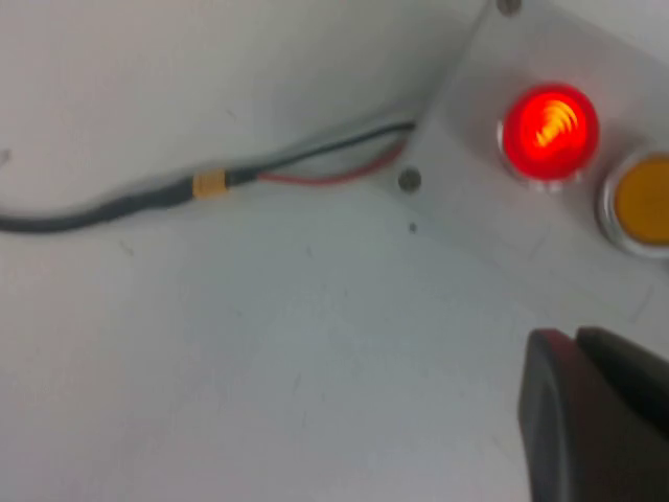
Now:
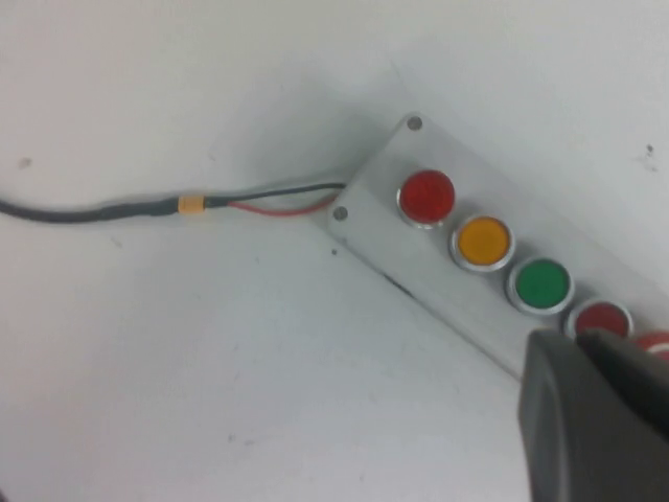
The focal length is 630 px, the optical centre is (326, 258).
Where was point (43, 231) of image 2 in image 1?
[38, 243]
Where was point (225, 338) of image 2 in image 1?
[279, 358]
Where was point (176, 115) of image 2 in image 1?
[172, 63]
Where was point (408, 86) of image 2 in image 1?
out of view
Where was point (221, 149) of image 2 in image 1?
[237, 100]
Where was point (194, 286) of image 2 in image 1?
[230, 292]
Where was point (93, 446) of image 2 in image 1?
out of view
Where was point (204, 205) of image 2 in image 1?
[226, 183]
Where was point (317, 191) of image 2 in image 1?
[378, 139]
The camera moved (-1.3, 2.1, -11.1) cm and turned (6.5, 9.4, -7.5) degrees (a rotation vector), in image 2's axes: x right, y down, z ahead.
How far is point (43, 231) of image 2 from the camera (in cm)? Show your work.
Match in image 1: (38, 243)
Lens distortion: small
Corrected for the turn = (38, 243) rotated by (-6.5, -9.4, 7.5) degrees = (-98, 268)
Parallax in x = -98 - 43 = -141 px
Pixels from centre = -98 - 326 = -424 px
Depth = (focal length · move right - pixels from centre · move ahead) / parallax = (630 · (-1.3) - (-424) · (-11.1)) / (-141) = (-819 - 4706.4) / (-141) = -5525.4 / (-141) = 39.2 cm
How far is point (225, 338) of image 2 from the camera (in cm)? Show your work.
Match in image 1: (279, 358)
Lens distortion: small
Corrected for the turn = (279, 358) rotated by (-6.5, -9.4, 7.5) degrees = (152, 422)
Parallax in y = 422 - 338 = 84 px
Pixels from centre = 422 - 258 = 164 px
Depth = (focal length · move down - pixels from centre · move ahead) / parallax = (630 · 2.1 - 164 · (-11.1)) / 84 = (1323 - (-1820.4)) / 84 = 3143.4 / 84 = 37.4 cm
